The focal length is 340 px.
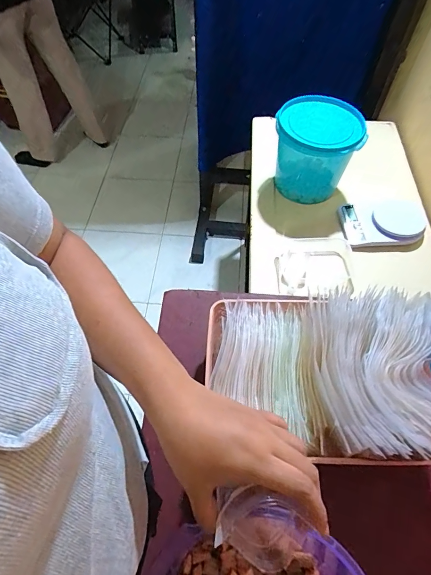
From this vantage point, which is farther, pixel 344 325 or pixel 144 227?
pixel 144 227

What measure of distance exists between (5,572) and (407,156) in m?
1.264

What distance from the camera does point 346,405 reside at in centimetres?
39.7

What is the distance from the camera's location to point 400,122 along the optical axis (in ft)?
3.270

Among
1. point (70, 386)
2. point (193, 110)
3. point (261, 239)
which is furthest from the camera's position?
point (193, 110)

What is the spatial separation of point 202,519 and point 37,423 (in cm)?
18.0

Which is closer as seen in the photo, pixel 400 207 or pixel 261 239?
pixel 261 239

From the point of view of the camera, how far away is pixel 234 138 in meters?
1.380

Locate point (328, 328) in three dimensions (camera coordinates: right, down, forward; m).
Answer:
(0.151, 0.055, 0.449)

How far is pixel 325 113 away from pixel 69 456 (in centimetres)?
89.8

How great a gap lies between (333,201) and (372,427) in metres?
0.644

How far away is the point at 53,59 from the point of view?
6.088ft

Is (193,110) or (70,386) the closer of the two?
(70,386)

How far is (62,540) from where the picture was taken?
0.186m

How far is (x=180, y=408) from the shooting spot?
0.266 meters

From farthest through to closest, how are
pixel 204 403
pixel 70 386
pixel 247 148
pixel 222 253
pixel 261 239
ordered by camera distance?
1. pixel 222 253
2. pixel 247 148
3. pixel 261 239
4. pixel 204 403
5. pixel 70 386

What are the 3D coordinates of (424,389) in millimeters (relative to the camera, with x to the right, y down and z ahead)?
(246, 120, 395)

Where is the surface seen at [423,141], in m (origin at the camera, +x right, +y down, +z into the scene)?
(0.578, -0.404, 0.931)

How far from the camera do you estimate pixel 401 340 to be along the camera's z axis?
1.430 feet

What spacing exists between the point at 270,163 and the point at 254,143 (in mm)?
95

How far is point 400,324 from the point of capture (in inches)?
17.59

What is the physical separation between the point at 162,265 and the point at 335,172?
99.6cm

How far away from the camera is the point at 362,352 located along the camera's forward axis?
1.404ft
